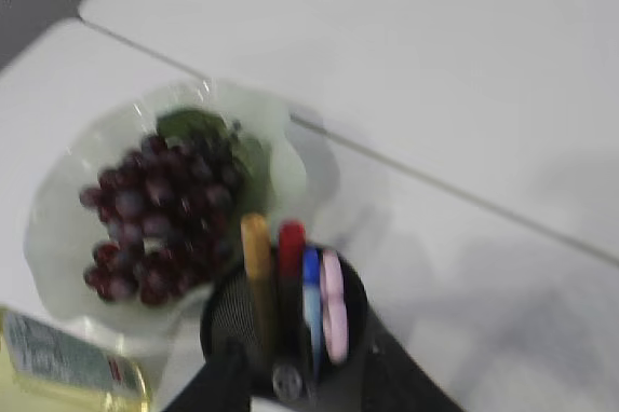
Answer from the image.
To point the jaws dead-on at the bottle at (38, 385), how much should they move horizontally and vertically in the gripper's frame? left: 134 mm, down: 109 mm
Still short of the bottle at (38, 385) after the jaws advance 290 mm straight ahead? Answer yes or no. no
